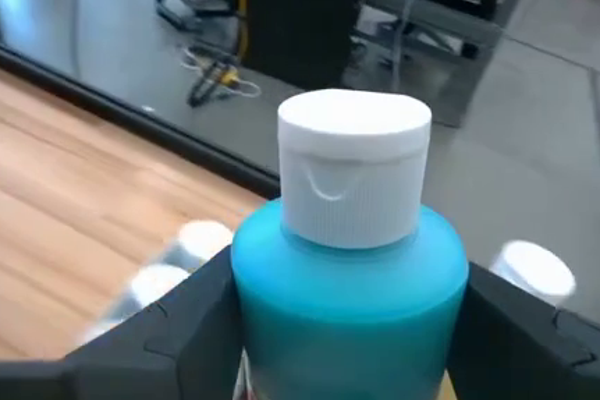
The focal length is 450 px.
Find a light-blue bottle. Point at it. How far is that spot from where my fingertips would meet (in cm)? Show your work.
Where the fingertips would meet: at (350, 296), depth ≈ 10.9 cm
Light-blue bottle: at (352, 264), depth ≈ 8.0 cm
Forward = object depth - fingertip depth = 8.0 - 10.9 = -2.9 cm
Right of the fingertips ≈ -0.2 cm
Down from the fingertips ≈ -1.1 cm
Distance = sqrt(forward^2 + right^2 + down^2) = sqrt((-2.9)^2 + (-0.2)^2 + (-1.1)^2) = 3.1 cm
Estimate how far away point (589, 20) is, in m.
4.975
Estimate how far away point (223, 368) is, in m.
0.080
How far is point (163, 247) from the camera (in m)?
0.356
